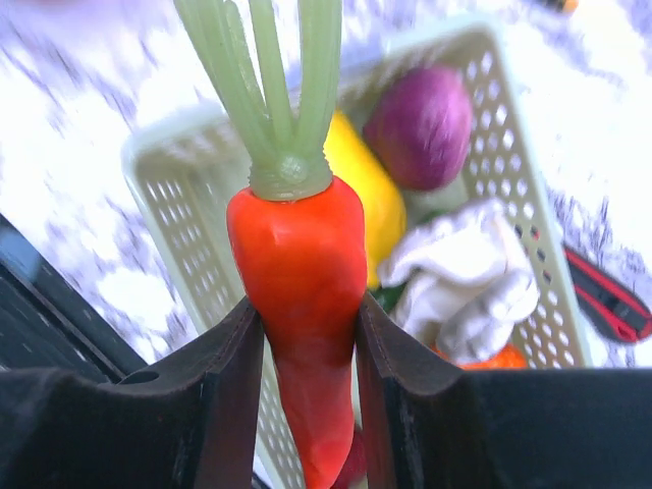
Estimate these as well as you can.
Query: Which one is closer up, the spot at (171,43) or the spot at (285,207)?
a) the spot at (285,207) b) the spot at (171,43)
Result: a
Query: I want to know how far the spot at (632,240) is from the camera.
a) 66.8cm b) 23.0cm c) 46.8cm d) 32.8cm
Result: d
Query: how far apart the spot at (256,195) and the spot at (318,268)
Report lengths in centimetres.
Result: 2.4cm
